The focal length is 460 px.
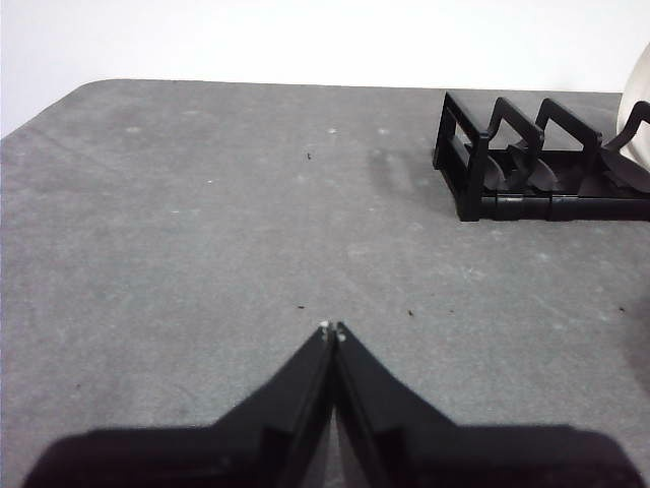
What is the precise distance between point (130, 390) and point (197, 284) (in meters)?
0.090

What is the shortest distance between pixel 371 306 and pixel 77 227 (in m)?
0.247

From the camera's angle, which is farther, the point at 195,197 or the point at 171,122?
the point at 171,122

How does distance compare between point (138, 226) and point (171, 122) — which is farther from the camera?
point (171, 122)

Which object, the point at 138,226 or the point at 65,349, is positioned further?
the point at 138,226

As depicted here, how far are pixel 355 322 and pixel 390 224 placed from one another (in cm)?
12.7

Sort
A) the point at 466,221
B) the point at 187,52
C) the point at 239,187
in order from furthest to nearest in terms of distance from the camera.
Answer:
the point at 187,52 > the point at 239,187 > the point at 466,221

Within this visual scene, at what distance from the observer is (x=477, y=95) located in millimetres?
734

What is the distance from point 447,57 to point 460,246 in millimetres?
476

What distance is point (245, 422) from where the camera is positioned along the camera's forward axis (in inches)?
3.12

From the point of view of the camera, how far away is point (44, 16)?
670 mm

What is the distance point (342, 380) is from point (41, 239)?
347 mm

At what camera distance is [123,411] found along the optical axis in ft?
0.782

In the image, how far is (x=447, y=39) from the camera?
720 millimetres

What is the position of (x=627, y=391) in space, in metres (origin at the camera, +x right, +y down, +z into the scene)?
(0.166, 0.083, 0.260)

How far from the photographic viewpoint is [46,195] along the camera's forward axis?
416 millimetres

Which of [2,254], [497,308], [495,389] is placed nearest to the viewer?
[495,389]

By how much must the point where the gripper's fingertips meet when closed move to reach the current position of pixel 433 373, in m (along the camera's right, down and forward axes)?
(0.058, 0.047, 0.134)

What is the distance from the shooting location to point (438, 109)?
66.0 centimetres

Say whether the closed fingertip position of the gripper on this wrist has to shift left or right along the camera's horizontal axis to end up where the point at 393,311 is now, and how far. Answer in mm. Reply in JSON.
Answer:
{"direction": "right", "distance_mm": 41}

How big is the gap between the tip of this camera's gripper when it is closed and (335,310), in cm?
17.5

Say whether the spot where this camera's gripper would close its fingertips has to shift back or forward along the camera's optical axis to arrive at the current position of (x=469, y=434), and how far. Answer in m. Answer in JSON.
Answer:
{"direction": "back", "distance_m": 0.077}

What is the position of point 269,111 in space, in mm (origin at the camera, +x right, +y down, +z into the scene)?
(-85, -181, 625)

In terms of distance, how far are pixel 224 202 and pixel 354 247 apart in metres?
0.132

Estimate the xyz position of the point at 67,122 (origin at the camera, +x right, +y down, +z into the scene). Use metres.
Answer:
(-0.322, -0.149, 0.563)

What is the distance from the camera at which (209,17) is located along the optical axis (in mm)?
685

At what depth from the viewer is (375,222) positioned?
40.1 cm
